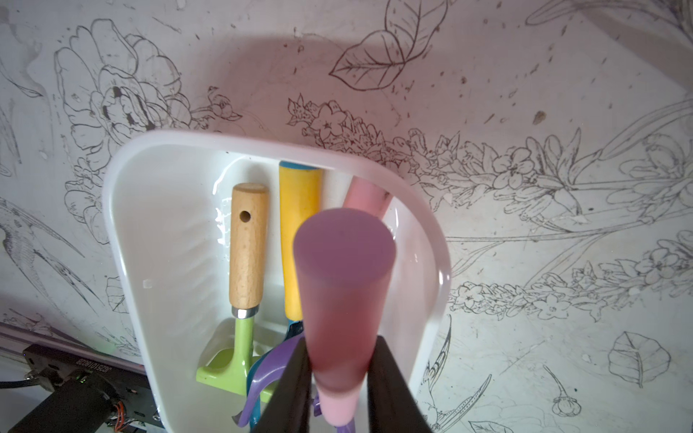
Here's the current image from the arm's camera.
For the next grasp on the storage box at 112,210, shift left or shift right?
Left.
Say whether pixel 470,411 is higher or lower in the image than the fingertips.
Lower.
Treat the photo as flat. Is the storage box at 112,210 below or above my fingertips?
Above.
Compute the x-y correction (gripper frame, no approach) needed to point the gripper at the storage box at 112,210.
Left: 4.3 inches, then up: 1.4 inches.
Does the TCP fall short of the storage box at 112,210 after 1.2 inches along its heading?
Yes.
